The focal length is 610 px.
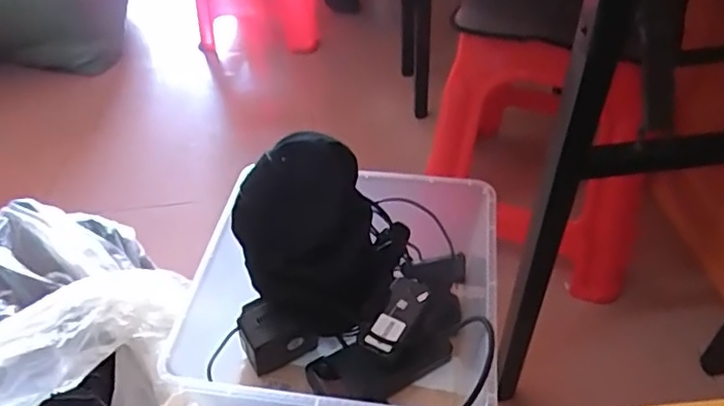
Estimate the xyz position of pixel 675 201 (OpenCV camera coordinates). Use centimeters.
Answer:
(51.8, -0.3, 100.5)

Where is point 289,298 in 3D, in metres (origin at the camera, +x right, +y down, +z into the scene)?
(-0.079, 0.103, 0.658)

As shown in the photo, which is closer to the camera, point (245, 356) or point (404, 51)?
point (245, 356)

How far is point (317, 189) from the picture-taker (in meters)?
0.69

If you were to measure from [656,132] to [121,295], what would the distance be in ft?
2.06

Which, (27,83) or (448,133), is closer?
(448,133)

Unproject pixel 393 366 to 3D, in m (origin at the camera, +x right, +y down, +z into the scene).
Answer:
(0.034, 0.175, 0.652)

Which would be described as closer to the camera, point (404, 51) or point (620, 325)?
point (620, 325)

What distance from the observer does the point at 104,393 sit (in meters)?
0.74

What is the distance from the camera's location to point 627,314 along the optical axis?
3.613 ft

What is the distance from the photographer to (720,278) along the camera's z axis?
1027 mm

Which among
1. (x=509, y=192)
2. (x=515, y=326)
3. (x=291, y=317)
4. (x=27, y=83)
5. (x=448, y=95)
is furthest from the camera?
(x=27, y=83)

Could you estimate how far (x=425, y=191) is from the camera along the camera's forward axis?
2.349 feet

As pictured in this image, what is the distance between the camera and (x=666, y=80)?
0.60 metres

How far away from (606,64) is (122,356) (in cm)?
64.2

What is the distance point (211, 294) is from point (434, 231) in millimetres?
275

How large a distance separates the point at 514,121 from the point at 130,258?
0.88m

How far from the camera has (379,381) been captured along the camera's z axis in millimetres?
670

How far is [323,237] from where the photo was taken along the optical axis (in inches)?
26.51

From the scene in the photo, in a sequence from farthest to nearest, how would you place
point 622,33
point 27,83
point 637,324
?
point 27,83
point 637,324
point 622,33

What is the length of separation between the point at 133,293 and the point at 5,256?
0.780ft

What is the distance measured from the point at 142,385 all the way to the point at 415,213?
16.25 inches

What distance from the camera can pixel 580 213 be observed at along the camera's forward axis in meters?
1.04
